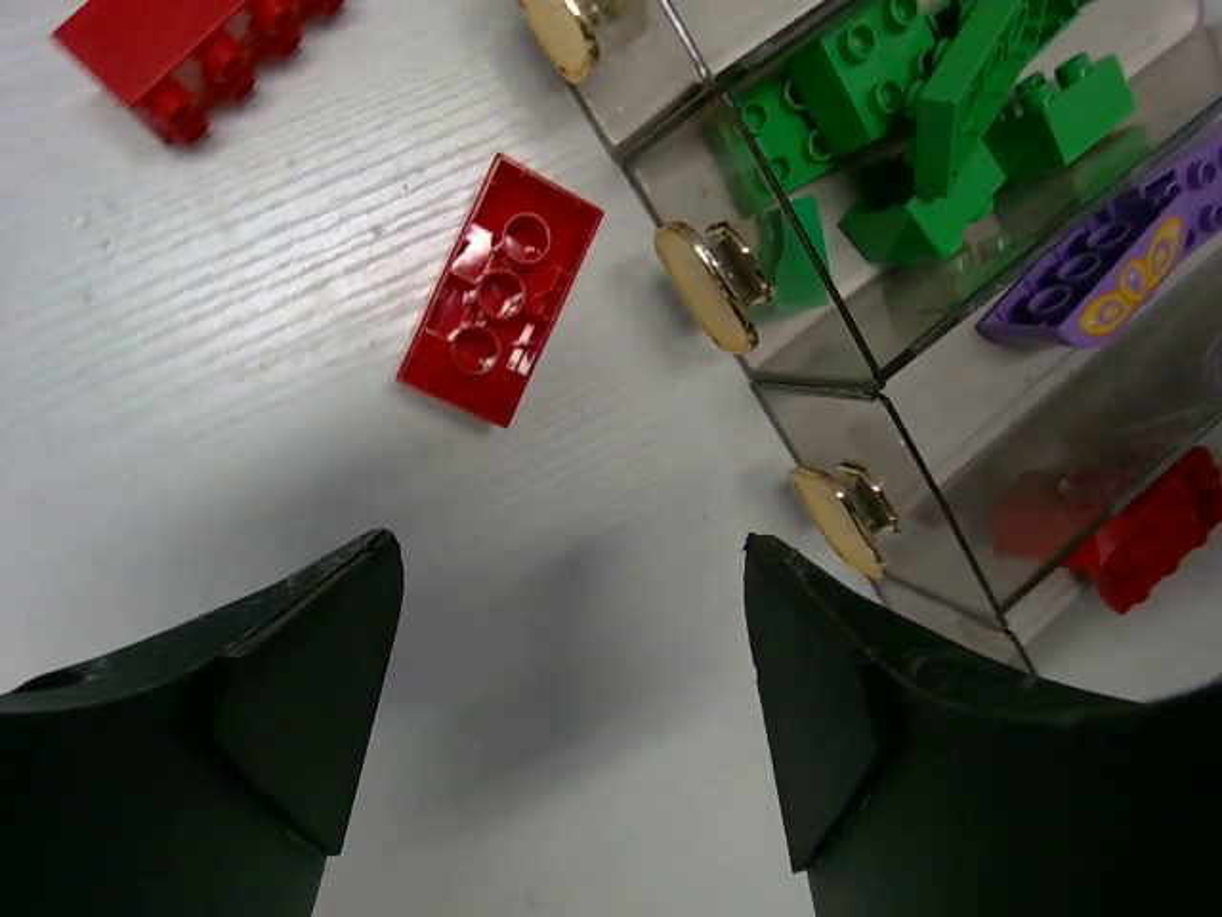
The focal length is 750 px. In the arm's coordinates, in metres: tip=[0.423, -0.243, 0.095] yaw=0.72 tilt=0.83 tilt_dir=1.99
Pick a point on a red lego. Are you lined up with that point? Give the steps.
Red lego: at (527, 234)
Going straight down, the gripper lands at: (500, 497)
Offset right in the image: about 0.005 m
Offset up in the image: about 0.072 m
Image right, in the arm's axes = (cos(yaw), sin(yaw)) = (cos(0.72), sin(0.72)) = (0.752, 0.659)
Image up, in the arm's axes = (-sin(yaw), cos(yaw)) = (-0.659, 0.752)
Move = offset right * image right + offset up * image up = 0.005 * (0.752, 0.659) + 0.072 * (-0.659, 0.752) = (-0.044, 0.057) m
Goal = tip + move = (0.423, -0.243) + (-0.044, 0.057) = (0.379, -0.186) m
Length of the move = sqrt((-0.044)^2 + 0.057^2) = 0.072 m
Lined up (within 0.02 m)? 0.072 >= 0.02, so no
